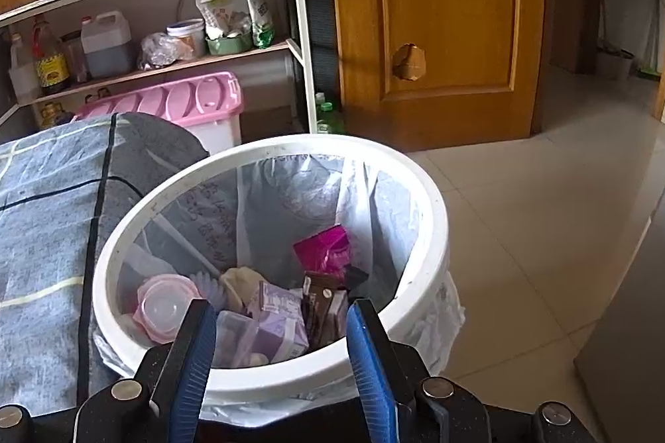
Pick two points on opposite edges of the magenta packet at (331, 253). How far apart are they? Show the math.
Actual size ≈ 4.5 cm
Edge pixels: (302, 266), (349, 246)
Size in pixels = √((349 - 302)² + (266 - 246)²) = 51 px
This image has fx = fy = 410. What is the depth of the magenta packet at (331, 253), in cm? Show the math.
Distance from the camera = focal length · actual size / size in pixels = 410 · 4.5 / 51 = 36.2 cm
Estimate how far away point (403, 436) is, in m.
0.067
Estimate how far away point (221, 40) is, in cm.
121.0
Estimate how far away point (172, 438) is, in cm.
6.8
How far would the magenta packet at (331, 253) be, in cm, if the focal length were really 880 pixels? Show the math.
Distance from the camera = focal length · actual size / size in pixels = 880 · 4.5 / 51 = 77.6 cm
